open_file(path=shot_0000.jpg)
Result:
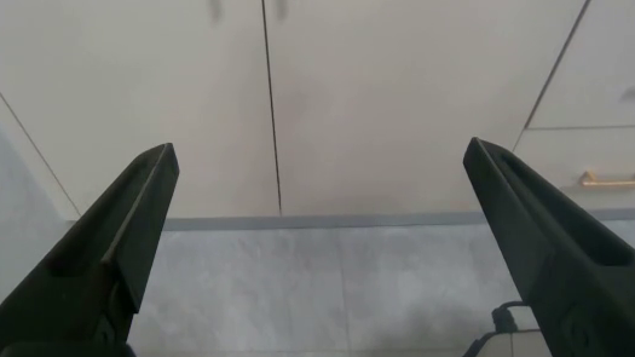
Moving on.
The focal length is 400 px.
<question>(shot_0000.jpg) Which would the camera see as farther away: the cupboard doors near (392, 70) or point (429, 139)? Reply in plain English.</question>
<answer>Point (429, 139) is the more distant one.</answer>
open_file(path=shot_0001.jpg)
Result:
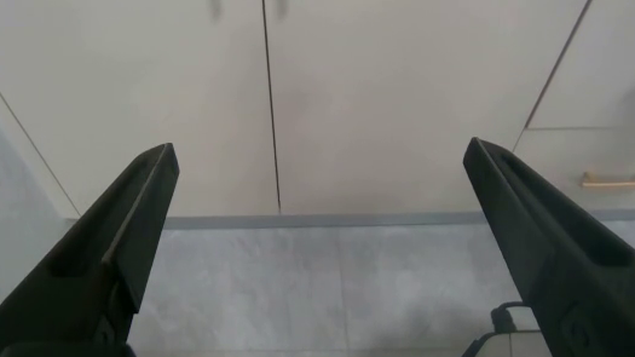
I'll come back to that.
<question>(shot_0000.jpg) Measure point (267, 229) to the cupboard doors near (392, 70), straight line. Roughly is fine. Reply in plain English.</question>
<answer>46 centimeters</answer>
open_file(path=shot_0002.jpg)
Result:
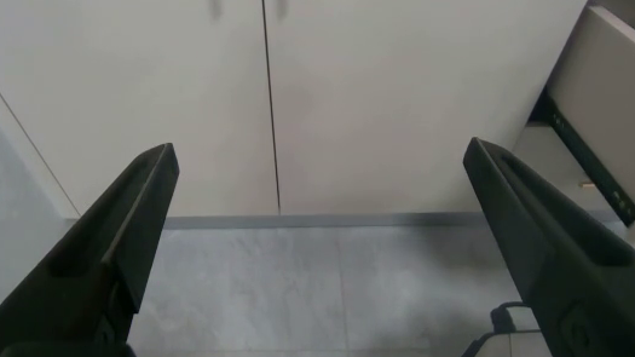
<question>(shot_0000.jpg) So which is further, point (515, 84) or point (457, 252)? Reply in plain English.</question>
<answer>Point (457, 252).</answer>
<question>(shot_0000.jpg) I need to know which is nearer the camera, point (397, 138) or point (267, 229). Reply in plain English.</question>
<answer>Pretty sure it's point (397, 138).</answer>
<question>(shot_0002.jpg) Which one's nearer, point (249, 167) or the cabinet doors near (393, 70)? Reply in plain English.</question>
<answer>The closer one is the cabinet doors near (393, 70).</answer>
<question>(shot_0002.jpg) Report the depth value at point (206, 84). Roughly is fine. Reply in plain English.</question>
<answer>Approximately 55 centimeters.</answer>
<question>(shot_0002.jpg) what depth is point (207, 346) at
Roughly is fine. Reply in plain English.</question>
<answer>Estimated at 69 centimeters.</answer>
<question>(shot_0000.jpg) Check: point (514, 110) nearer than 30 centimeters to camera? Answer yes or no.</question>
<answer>no</answer>
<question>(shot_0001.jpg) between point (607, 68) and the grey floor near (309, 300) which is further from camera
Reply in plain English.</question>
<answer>The farther one is the grey floor near (309, 300).</answer>
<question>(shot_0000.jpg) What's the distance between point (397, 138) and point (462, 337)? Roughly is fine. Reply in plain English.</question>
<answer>About 38 centimeters, straight-line.</answer>
